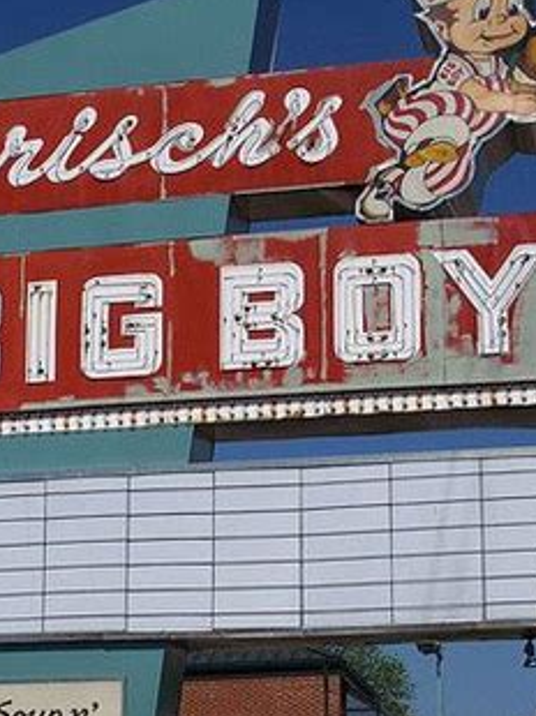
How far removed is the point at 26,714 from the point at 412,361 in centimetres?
399

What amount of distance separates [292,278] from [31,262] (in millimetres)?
2136

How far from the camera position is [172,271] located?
47.1 feet

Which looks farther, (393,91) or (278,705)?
(278,705)

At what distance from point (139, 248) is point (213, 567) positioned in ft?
8.48

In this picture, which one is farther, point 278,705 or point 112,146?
point 278,705

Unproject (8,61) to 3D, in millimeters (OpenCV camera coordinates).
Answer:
(-2191, -2495, 15738)

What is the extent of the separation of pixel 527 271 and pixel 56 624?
4.42 m

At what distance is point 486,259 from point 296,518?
2.36 m

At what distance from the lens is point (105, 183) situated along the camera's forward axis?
1502 cm

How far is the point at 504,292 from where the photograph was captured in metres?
13.6

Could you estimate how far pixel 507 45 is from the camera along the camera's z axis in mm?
14418

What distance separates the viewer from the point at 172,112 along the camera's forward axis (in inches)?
591

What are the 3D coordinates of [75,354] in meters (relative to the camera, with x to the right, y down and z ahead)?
(-1.51, -0.03, 14.45)

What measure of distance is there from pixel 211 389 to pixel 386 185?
206 centimetres

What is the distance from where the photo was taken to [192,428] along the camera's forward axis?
46.4 ft

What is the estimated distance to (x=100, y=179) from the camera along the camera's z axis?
15028 mm

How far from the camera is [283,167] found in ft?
48.0

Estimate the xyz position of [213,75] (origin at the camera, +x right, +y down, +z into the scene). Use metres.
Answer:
(-0.44, -2.27, 15.11)

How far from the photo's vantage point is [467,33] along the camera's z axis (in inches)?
572
